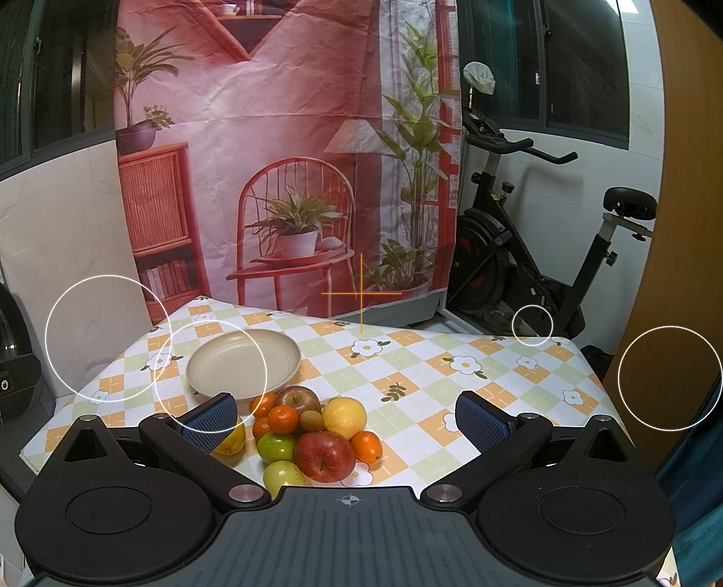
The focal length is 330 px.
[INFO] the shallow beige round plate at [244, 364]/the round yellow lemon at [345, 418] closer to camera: round yellow lemon
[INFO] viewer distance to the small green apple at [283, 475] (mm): 329
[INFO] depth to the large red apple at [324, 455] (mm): 346
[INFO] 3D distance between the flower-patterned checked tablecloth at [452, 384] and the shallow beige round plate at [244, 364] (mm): 352
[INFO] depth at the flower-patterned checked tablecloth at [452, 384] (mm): 518
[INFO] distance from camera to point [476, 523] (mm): 49
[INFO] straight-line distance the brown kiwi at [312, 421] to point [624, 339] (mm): 817
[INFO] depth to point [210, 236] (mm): 949
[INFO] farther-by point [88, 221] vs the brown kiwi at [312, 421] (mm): 566
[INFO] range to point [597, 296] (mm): 1182
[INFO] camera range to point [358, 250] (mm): 1233
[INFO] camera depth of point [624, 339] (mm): 656
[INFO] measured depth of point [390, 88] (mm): 994
